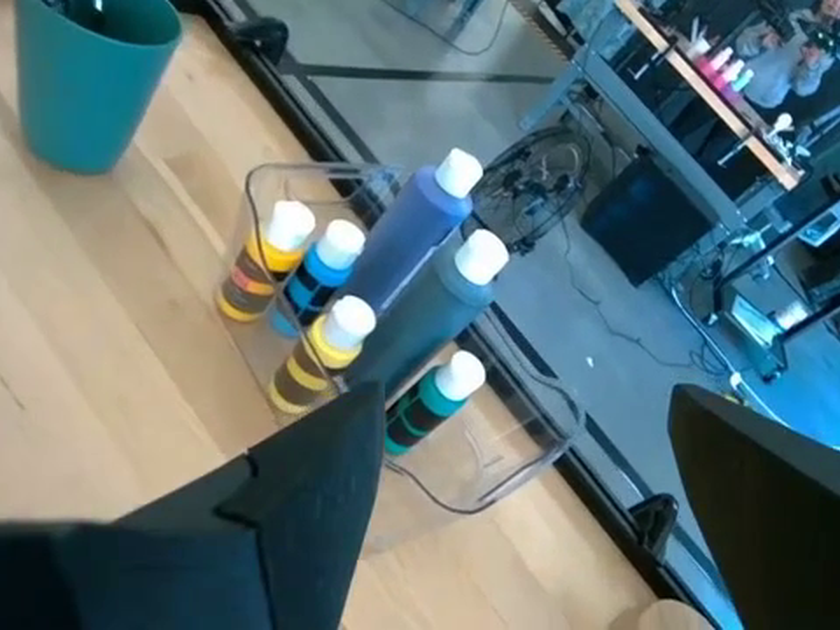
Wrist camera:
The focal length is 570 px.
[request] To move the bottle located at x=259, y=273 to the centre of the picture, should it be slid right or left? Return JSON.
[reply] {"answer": "right"}
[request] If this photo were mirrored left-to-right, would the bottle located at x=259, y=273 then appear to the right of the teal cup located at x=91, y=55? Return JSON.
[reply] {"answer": "no"}
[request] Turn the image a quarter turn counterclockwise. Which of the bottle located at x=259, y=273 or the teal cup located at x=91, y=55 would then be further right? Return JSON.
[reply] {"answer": "the bottle"}
